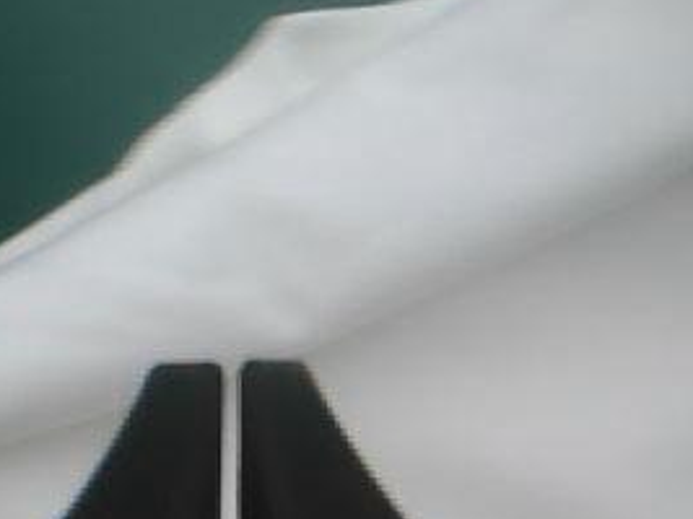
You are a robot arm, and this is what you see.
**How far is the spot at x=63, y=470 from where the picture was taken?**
26.7 cm.

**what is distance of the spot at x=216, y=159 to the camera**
26.2 cm.

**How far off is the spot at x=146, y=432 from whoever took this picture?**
10.2 cm.

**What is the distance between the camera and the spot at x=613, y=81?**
26.6 cm.

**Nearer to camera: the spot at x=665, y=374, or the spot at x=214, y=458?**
The spot at x=214, y=458.

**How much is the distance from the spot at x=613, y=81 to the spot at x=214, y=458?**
18.5 cm.

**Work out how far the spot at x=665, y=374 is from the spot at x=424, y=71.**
7.8 cm.

